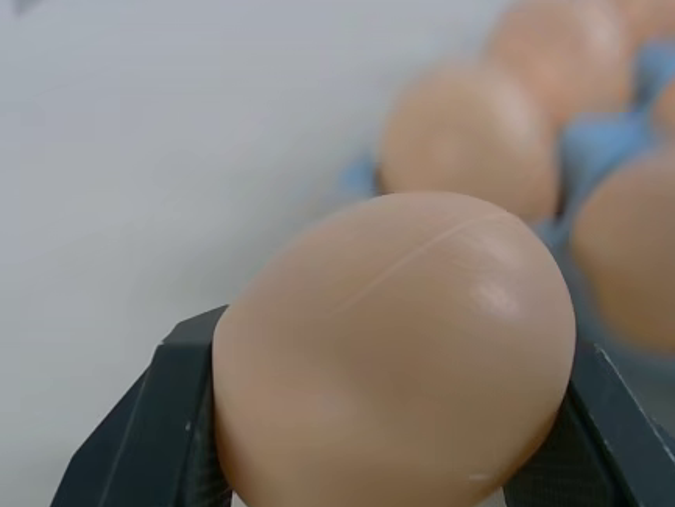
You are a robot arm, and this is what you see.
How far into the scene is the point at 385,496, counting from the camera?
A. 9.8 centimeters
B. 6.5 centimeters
B
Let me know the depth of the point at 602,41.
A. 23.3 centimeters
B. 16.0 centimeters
B
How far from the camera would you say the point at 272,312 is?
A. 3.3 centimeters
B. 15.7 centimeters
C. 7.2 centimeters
C
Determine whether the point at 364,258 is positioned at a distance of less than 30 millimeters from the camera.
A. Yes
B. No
B
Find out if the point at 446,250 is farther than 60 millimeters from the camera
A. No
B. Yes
B
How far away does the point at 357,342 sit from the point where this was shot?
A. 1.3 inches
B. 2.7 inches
B
